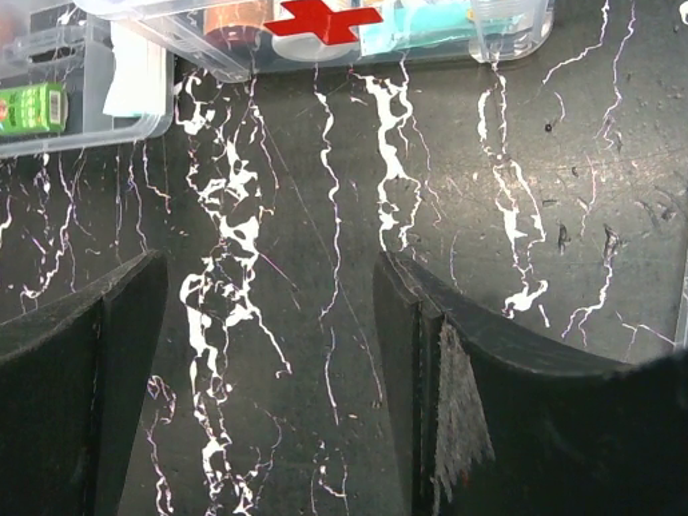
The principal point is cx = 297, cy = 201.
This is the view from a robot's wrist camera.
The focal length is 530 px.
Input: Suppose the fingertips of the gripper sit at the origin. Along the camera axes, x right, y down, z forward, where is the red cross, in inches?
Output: (0.7, -4.1, 4.0)
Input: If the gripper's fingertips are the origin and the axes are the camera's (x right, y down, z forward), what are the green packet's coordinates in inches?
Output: (-7.2, -3.3, 8.8)
